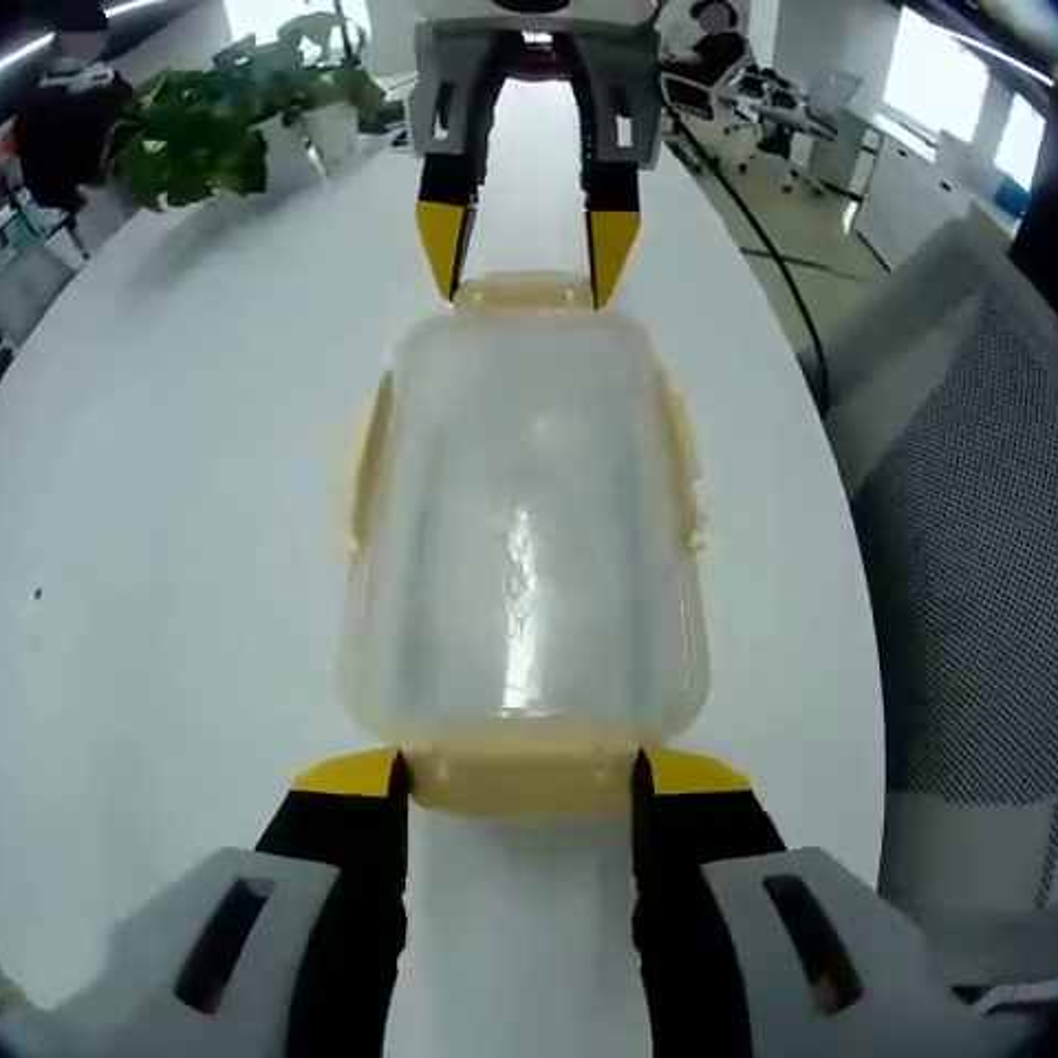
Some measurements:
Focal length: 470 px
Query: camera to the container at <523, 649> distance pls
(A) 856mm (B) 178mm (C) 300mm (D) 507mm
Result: B
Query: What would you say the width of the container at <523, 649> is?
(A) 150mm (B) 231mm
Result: A
